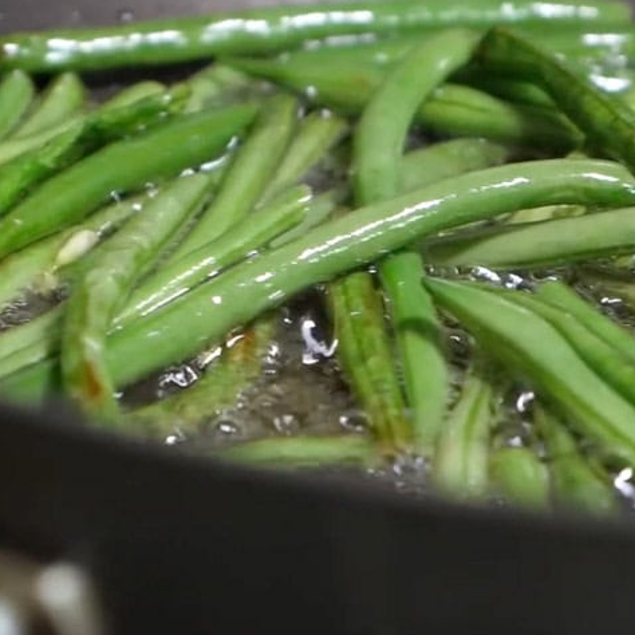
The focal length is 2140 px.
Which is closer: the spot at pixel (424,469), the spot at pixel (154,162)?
spot at pixel (424,469)
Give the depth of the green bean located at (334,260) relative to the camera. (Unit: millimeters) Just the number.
344
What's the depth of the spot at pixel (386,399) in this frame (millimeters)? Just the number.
323
